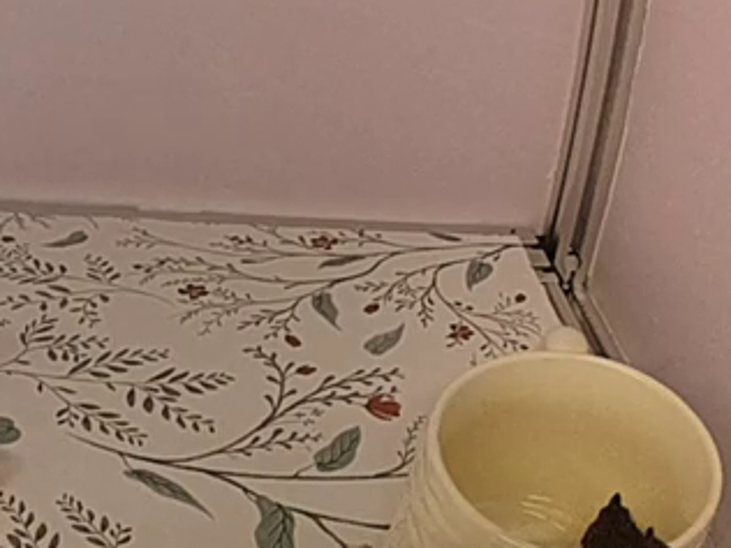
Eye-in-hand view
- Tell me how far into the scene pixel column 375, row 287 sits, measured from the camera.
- 43.7 centimetres
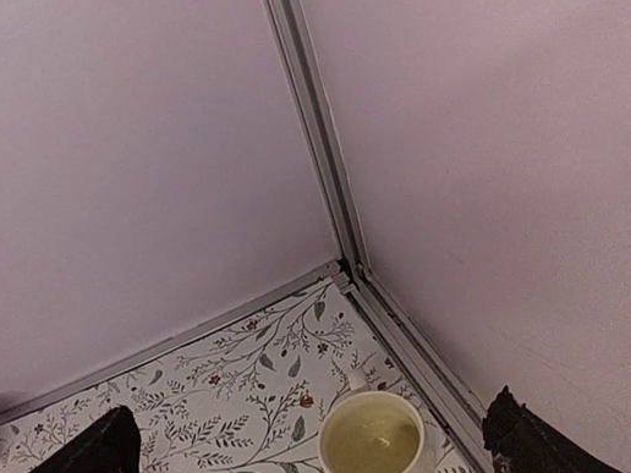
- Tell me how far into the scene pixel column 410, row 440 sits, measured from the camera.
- 37.5 centimetres
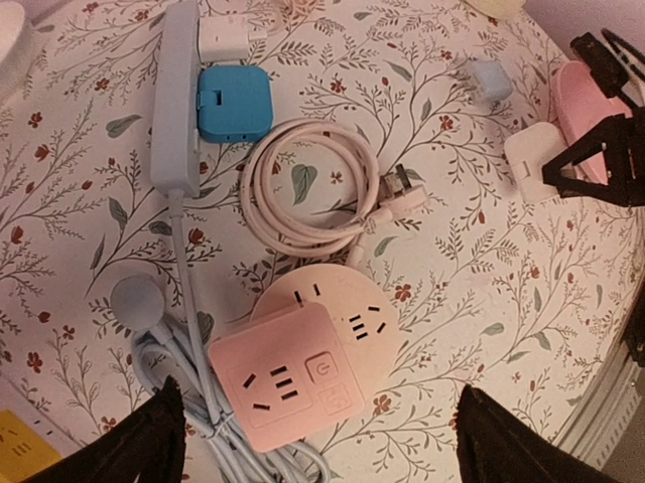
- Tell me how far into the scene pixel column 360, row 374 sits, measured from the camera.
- 21.0 centimetres
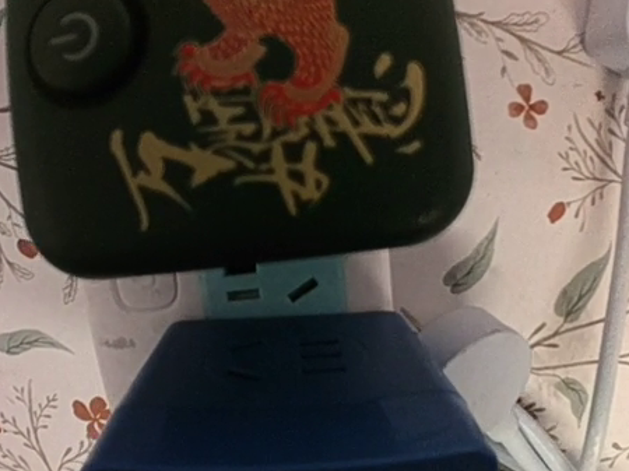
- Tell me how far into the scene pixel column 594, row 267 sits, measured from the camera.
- 14.9 centimetres
